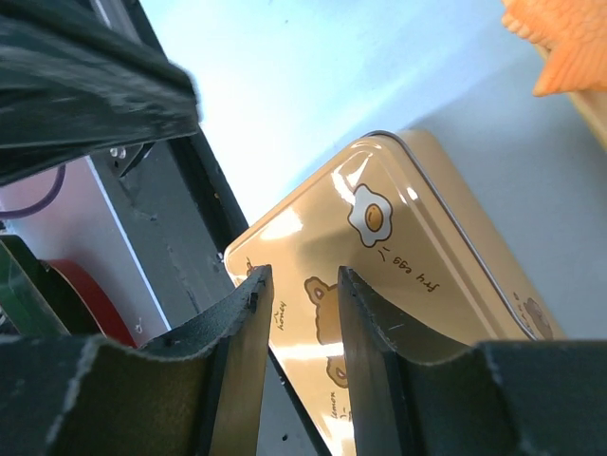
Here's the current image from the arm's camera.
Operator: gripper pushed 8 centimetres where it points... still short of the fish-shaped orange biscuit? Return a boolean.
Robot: false
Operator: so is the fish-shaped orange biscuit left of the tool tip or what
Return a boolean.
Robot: false
